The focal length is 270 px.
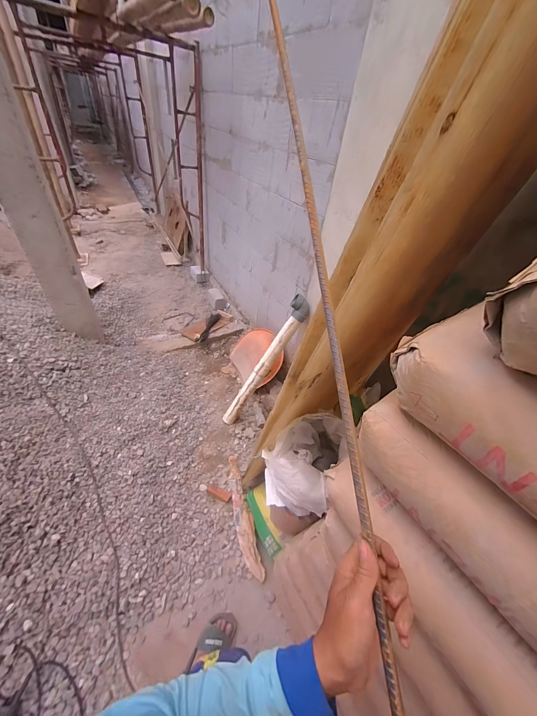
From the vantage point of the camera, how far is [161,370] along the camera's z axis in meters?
2.04

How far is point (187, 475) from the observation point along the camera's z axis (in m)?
1.51

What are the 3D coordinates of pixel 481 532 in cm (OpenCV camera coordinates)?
(23.8, 19.5, 30.6)

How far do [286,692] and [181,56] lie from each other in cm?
303.3

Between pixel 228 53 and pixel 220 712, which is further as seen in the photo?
pixel 228 53

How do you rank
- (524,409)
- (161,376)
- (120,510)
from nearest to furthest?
(524,409) → (120,510) → (161,376)

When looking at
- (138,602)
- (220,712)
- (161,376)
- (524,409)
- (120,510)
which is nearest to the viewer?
(524,409)

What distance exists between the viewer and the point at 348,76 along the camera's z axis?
3.254 ft

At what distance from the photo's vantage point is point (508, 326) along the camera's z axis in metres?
0.24

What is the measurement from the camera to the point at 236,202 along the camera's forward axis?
2.09 metres

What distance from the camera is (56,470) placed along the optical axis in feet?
3.97

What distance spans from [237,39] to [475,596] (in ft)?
7.91

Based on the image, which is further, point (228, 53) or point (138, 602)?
point (228, 53)

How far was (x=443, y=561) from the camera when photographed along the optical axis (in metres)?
0.38

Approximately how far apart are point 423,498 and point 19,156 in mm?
1822

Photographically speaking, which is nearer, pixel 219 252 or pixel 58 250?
pixel 58 250

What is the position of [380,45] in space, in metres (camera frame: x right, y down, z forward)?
(0.334, -0.935, 0.820)

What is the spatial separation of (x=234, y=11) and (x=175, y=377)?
2136 millimetres

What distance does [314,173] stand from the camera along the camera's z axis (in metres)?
1.24

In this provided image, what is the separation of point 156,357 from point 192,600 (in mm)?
1563

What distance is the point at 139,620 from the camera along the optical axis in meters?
1.04

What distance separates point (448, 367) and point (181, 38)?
8.984 feet

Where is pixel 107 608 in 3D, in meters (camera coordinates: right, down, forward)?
(-0.603, 0.939, 1.029)
